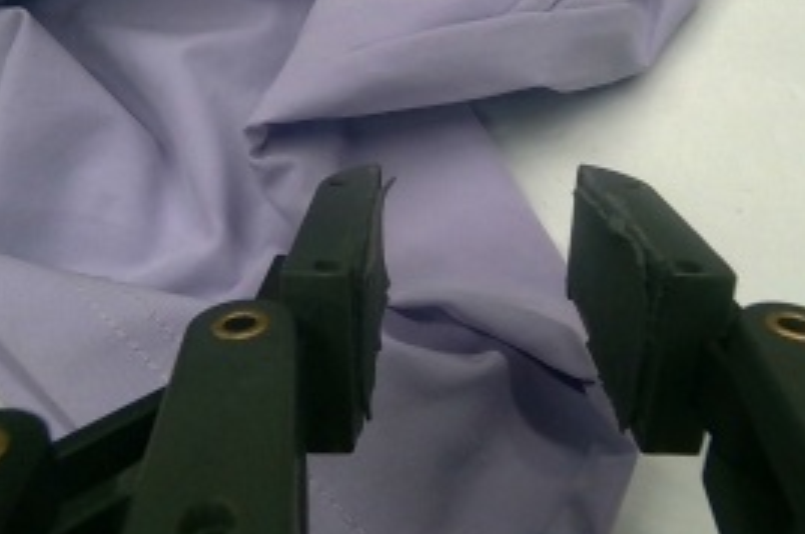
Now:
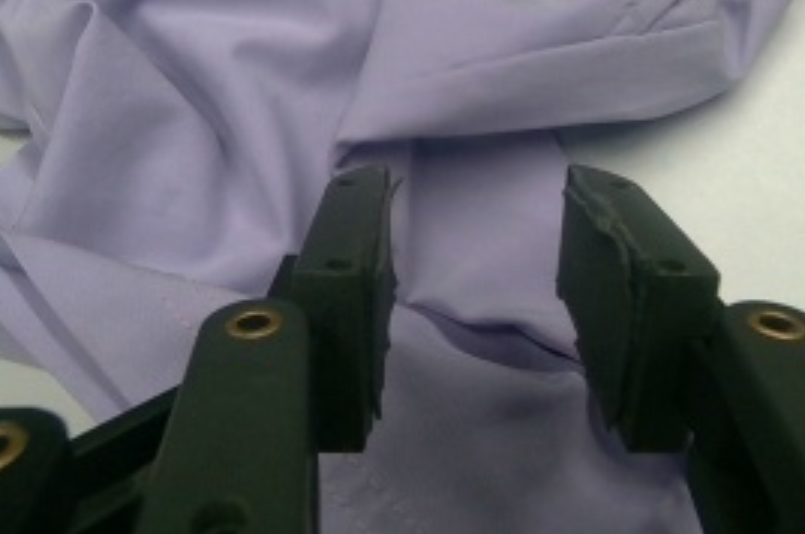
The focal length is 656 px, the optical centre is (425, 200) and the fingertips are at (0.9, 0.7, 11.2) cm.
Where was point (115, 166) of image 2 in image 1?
[48, 175]
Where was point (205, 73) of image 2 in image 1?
[142, 78]
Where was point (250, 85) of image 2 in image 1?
[187, 87]
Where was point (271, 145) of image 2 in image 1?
[207, 145]
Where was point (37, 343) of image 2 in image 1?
out of view
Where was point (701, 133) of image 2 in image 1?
[618, 116]
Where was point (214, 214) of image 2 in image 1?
[151, 218]
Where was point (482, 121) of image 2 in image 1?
[385, 98]
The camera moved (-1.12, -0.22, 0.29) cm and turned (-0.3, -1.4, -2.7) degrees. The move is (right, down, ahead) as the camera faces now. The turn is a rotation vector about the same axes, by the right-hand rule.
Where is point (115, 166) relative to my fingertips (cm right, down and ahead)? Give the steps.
Same point in image 1: (48, 175)
Lens distortion: small
Without the rotation = (48, 175) rotated by (0.3, 1.4, 2.7) degrees = (71, 155)
Parallax in x = 71 − 115 = -44 px
Pixels from centre = 71 − 425 = -354 px
Depth = (focal length × move right − pixels from centre × move ahead) ÷ parallax = (656 × (-1.12) − (-354) × 0.29) ÷ (-44) = (-734.72 − (-102.66)) ÷ (-44) = -632.06 ÷ (-44) = 14.4 cm
Right of the camera = (x − centre x) × depth ÷ focal length = (115 − 425) × 14.4 ÷ 656 = -6.8 cm
Down from the camera = (y − centre y) × depth ÷ focal length = (166 − 200) × 14.4 ÷ 656 = -0.7 cm
Offset = (right, down, depth) − fingertips = (-6.8, -0.7, 14.4) − (0.9, 0.7, 11.2) = (-7.7, -1.4, 3.2) cm
Would the fingertips close on that exact spot? no
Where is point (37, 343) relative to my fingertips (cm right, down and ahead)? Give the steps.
Same point in image 1: out of view, so can't triangulate
Depth by eye ≈ 10.7 cm
Right of the camera = (x − centre x) × depth ÷ focal length = (37 − 425) × 10.7 ÷ 656 = -6.3 cm
Down from the camera = (y − centre y) × depth ÷ focal length = (343 − 200) × 10.7 ÷ 656 = 2.3 cm
Offset = (right, down, depth) − fingertips = (-6.3, 2.3, 10.7) − (0.9, 0.7, 11.2) = (-7.2, 1.6, -0.5) cm
Would the fingertips close on that exact spot? no
